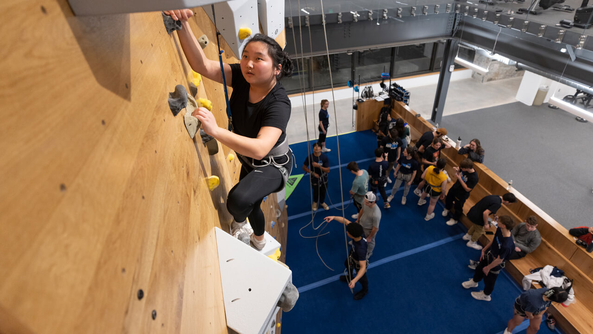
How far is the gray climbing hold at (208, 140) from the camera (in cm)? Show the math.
Endpoints: (200, 129), (214, 155)
Actual size ≈ 16.8 cm
Apparent size = √((214 − 200)² + (155 − 129)²) = 30 px
Focal length ≈ 320 px
Distance = focal length × actual size ÷ apparent size = 320 × 16.8 ÷ 30 = 179.2 cm
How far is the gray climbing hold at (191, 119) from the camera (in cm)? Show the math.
Endpoints: (187, 93), (193, 137)
Actual size ≈ 20.4 cm
Apparent size = √((193 − 187)² + (137 − 93)²) = 44 px
Distance = focal length × actual size ÷ apparent size = 320 × 20.4 ÷ 44 = 148.4 cm
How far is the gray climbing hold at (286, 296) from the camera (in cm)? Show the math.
Endpoints: (295, 286), (282, 310)
Actual size ≈ 15.5 cm
Apparent size = √((295 − 282)² + (310 − 286)²) = 27 px
Distance = focal length × actual size ÷ apparent size = 320 × 15.5 ÷ 27 = 183.7 cm
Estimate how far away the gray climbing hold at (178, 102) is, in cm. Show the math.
Endpoints: (176, 85), (176, 115)
Actual size ≈ 12.5 cm
Apparent size = 115 − 85 = 30 px
Distance = focal length × actual size ÷ apparent size = 320 × 12.5 ÷ 30 = 133.3 cm
